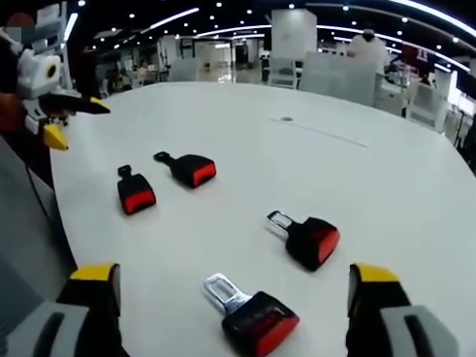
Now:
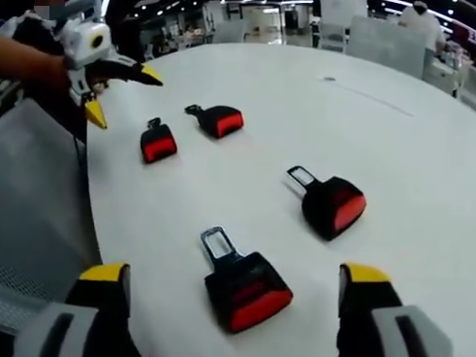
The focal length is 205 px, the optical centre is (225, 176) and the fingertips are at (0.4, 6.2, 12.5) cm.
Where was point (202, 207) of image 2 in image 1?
[195, 256]
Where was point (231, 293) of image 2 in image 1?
[249, 328]
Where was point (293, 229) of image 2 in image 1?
[281, 266]
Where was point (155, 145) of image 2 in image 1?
[135, 196]
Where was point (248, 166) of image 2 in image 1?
[228, 214]
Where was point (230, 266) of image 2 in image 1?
[240, 306]
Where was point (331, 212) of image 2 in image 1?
[314, 248]
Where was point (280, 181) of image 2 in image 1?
[262, 226]
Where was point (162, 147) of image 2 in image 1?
[142, 199]
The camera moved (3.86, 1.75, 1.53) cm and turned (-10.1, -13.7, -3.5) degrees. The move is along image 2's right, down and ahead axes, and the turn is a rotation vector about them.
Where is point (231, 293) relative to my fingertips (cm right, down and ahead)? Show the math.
Match in image 1: (249, 328)
Lens distortion: significant, but it mostly cancels in the depth
Corrected for the turn = (249, 328) rotated by (10.1, 13.7, 3.5) degrees = (288, 286)
Disparity in x = 288 - 231 = 57 px
Pixels from centre = 288 - 225 = 63 px
Depth = (focal length * move right - pixels from centre * move ahead) / disparity = (205 * 3.86 - 63 * 1.53) / 57 = (791.3 - 96.39) / 57 = 694.91 / 57 = 12.2 cm
Right of the camera ~ 0.4 cm
Down from the camera ~ 7.9 cm
From the fingertips = (right, down, depth) - fingertips = (0.4, 7.9, 12.2) - (0.4, 6.2, 12.5) = (0.0, 1.7, -0.3) cm
Would closing now pinch that exact spot? maybe
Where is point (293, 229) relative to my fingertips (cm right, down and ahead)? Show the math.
Match in image 1: (281, 266)
Lens distortion: significant, but it mostly cancels in the depth
Corrected for the turn = (281, 266) rotated by (10.1, 13.7, 3.5) degrees = (328, 237)
Disparity in x = 328 - 293 = 35 px
Pixels from centre = 328 - 225 = 103 px
Depth = (focal length * move right - pixels from centre * move ahead) / disparity = (205 * 3.86 - 103 * 1.53) / 35 = (791.3 - 157.59) / 35 = 633.71 / 35 = 18.1 cm
Right of the camera ~ 6.4 cm
Down from the camera ~ 4.9 cm
From the fingertips = (right, down, depth) - fingertips = (6.4, 4.9, 18.1) - (0.4, 6.2, 12.5) = (6.0, -1.3, 5.6) cm
Would closing now pinch that exact spot? no
